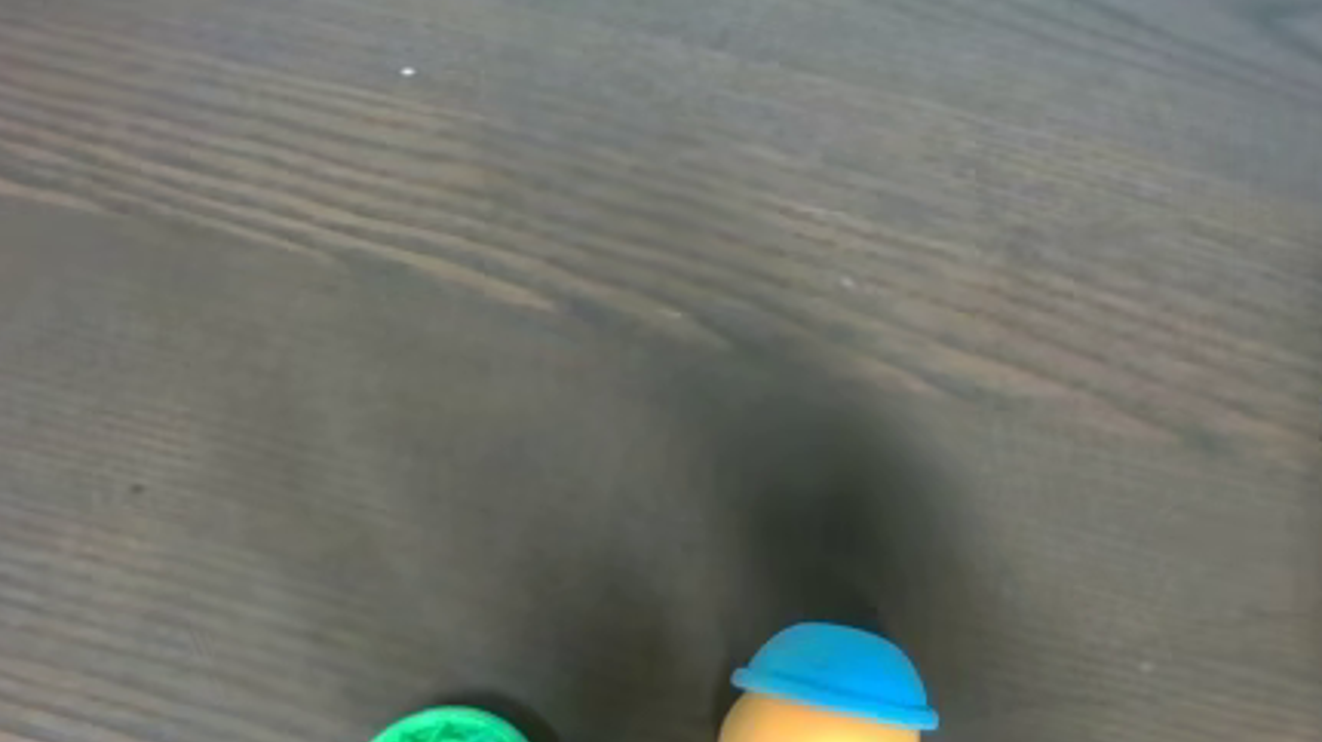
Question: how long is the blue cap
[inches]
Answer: 1.7 in

